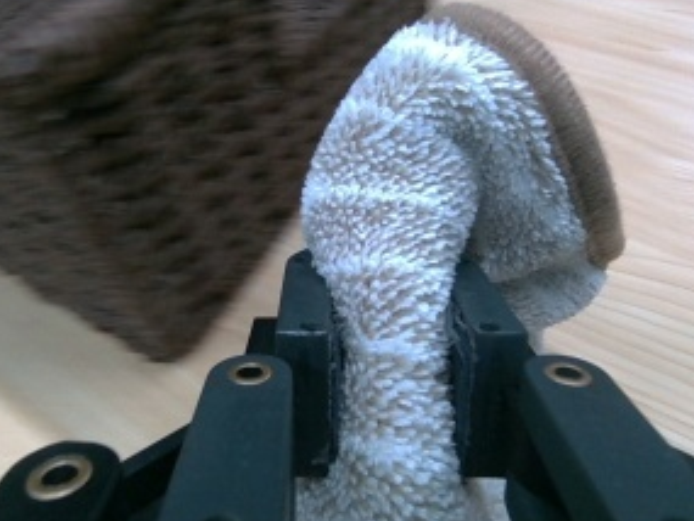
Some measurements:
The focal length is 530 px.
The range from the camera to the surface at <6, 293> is 21 cm.
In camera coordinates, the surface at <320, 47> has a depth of 20 cm.
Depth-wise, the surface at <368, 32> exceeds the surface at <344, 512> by 15 cm.
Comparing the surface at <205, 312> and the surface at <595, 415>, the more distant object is the surface at <205, 312>.
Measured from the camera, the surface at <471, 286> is 9 cm away.
